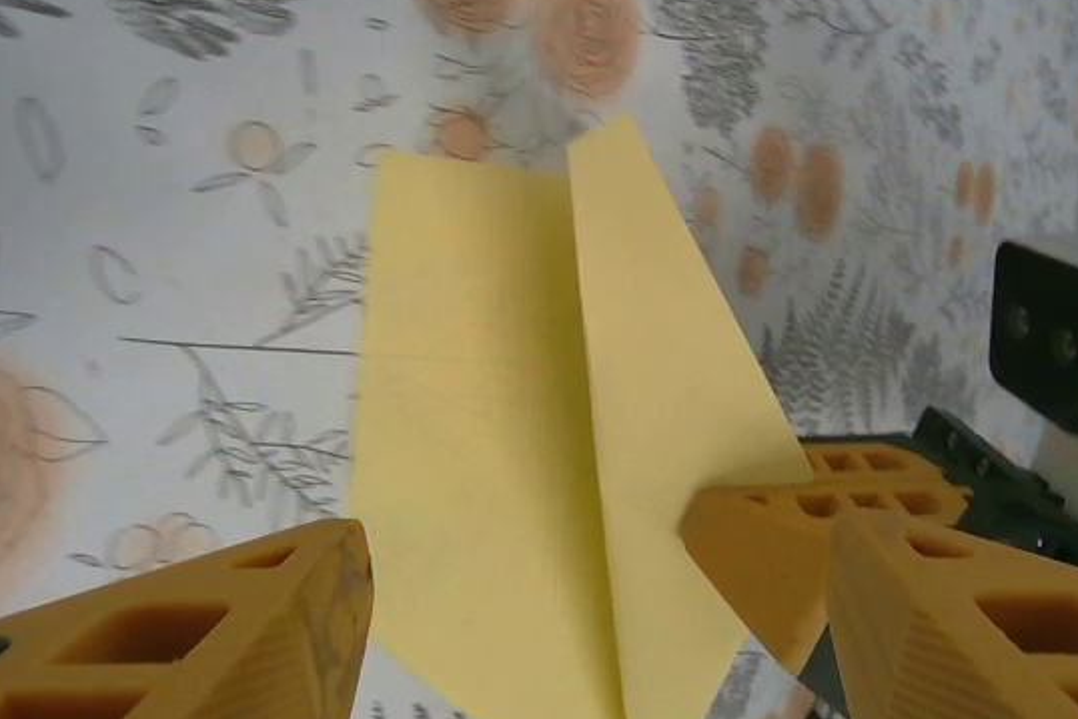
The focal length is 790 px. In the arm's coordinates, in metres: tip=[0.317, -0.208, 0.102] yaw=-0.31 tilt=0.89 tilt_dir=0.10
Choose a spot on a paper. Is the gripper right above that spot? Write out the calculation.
Paper: pixel (529, 477)
Where the gripper would land: (250, 403)
Offset right in the image ≈ 0.067 m
Offset up in the image ≈ -0.035 m
Image right, in the arm's axes = (cos(yaw), sin(yaw)) = (cos(-0.31), sin(-0.31)) = (0.952, -0.305)
Image up, in the arm's axes = (-sin(yaw), cos(yaw)) = (0.305, 0.952)
Move = offset right × image right + offset up × image up = 0.067 × (0.952, -0.305) + (-0.035) × (0.305, 0.952) = (0.053, -0.054) m
Goal = tip + move = (0.317, -0.208) + (0.053, -0.054) = (0.370, -0.262) m
Length of the move = √(0.053² + (-0.054)²) = 0.076 m
Lined up (within 0.02 m)? 0.076 ≥ 0.02, so no
